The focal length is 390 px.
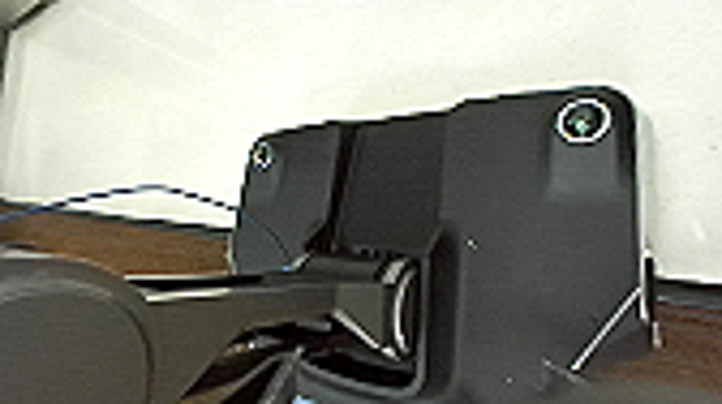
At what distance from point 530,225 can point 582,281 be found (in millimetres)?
83

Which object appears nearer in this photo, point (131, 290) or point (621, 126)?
point (131, 290)

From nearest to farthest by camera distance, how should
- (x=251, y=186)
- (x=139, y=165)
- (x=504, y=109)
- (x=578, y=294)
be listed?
(x=578, y=294) → (x=504, y=109) → (x=251, y=186) → (x=139, y=165)

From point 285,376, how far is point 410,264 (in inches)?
14.31

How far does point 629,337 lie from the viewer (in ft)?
1.344

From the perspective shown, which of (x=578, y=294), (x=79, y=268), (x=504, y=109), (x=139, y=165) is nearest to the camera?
(x=79, y=268)

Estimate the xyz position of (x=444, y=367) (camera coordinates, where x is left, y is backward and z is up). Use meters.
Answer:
(-0.103, -0.474, -0.205)

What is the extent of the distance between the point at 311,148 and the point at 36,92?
189.6cm

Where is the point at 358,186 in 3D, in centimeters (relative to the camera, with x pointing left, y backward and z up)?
(0.3, -67.1, 2.4)

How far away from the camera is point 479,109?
1.767ft

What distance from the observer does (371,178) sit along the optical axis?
66.3 centimetres

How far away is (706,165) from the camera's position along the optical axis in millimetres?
614

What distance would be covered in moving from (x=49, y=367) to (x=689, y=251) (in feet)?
2.596

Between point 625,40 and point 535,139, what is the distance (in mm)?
392

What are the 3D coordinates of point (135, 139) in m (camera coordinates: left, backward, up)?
(0.856, -1.472, 0.232)

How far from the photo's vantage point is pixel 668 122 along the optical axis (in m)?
0.651

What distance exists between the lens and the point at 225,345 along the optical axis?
0.263 metres

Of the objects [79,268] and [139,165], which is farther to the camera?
[139,165]

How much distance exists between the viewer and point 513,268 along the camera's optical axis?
0.472m

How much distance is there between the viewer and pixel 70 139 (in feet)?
5.605

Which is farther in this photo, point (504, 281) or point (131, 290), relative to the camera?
point (504, 281)

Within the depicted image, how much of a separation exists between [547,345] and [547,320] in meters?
0.028

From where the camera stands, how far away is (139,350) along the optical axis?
21.1 cm
